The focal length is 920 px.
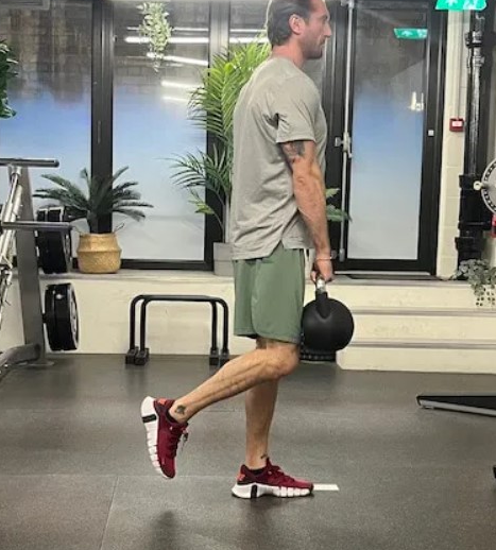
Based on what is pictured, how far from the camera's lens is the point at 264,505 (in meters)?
3.14

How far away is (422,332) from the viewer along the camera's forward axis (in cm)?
630

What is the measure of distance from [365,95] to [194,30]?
149 centimetres

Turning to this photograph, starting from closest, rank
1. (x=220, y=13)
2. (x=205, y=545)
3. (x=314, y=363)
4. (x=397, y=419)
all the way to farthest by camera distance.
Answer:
1. (x=205, y=545)
2. (x=397, y=419)
3. (x=314, y=363)
4. (x=220, y=13)

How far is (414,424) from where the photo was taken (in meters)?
4.49

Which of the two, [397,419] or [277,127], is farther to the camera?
[397,419]

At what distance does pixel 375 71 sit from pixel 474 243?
1.65m

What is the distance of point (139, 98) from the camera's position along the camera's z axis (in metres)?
7.46

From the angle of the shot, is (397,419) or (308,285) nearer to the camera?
(397,419)

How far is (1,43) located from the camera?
22.5ft

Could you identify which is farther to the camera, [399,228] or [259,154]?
[399,228]

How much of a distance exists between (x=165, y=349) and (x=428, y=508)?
3588 millimetres

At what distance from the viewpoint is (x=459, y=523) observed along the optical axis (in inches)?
117

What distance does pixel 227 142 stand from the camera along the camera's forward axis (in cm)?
693

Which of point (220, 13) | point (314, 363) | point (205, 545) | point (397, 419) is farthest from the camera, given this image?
point (220, 13)

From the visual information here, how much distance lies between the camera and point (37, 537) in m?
2.76

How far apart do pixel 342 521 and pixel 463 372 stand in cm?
329

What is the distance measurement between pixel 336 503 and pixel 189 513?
522 millimetres

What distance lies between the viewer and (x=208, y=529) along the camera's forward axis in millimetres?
2882

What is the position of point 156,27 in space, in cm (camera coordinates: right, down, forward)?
(-72, -194, 723)

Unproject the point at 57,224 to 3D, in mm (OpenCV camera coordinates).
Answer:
(-1011, -268, 4876)

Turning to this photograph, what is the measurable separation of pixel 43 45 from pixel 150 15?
3.04ft

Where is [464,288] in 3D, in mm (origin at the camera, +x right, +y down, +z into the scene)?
(1566, 96, 6610)
